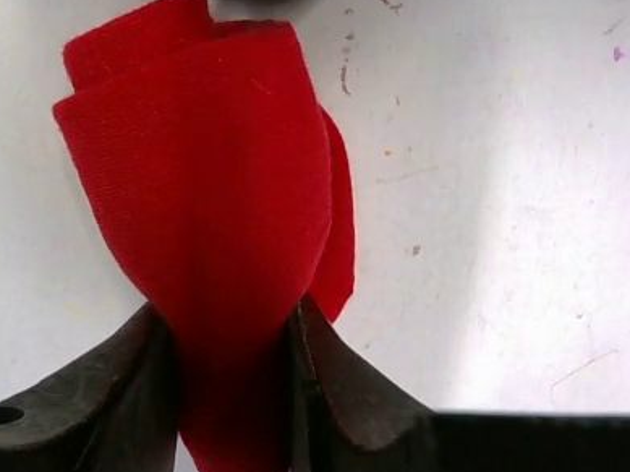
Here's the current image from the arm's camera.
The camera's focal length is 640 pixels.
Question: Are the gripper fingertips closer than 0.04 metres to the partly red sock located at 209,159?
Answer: Nope

